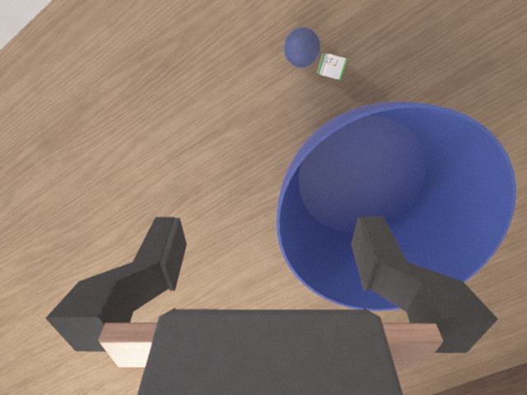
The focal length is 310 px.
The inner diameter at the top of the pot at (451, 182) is 222 millimetres.
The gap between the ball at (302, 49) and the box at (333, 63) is 6 millimetres.
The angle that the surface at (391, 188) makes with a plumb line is 90°.
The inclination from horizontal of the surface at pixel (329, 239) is 70°.
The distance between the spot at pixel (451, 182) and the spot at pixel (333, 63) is 203 millimetres.
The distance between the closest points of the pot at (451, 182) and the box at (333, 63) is 32 millimetres.
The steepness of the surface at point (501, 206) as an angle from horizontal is 87°.
